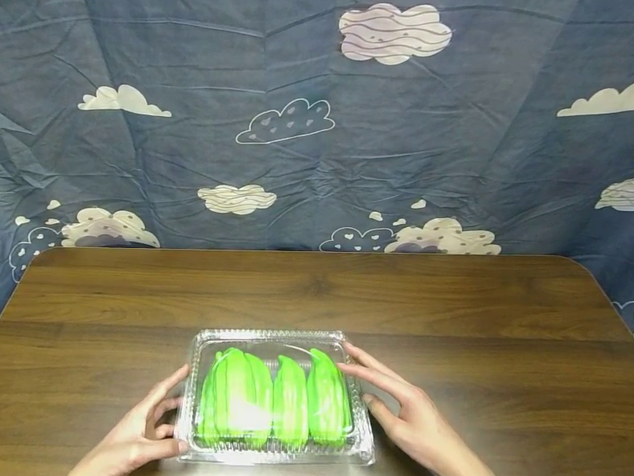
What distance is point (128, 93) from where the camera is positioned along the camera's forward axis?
0.46 metres

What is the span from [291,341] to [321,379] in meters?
0.06

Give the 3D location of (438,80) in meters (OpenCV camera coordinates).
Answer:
(0.140, -0.208, 0.491)

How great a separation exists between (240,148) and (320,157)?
0.412ft

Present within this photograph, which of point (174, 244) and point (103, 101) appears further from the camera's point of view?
point (174, 244)

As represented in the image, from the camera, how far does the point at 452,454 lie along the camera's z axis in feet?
1.42

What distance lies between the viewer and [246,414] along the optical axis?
482 millimetres

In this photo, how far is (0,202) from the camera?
541mm

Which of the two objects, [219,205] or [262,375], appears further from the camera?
[219,205]

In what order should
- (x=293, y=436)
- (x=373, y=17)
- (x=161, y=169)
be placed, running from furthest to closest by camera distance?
(x=161, y=169) > (x=293, y=436) > (x=373, y=17)

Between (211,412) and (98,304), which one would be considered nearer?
(211,412)

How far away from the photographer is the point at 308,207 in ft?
2.19

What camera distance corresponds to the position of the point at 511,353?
63.6 centimetres

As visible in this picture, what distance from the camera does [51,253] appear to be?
654mm

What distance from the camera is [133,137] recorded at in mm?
526

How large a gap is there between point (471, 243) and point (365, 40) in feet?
1.40

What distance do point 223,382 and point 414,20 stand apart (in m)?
0.50

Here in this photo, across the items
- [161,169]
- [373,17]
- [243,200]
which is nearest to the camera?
[373,17]

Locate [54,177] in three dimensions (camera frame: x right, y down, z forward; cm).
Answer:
(-41.6, -10.7, 55.5)

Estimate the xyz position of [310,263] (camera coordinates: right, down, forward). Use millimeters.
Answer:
(-14, 50, 706)

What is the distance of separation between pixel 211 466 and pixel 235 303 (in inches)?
9.87

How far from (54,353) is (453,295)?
638mm

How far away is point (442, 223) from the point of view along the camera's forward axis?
69.5 centimetres
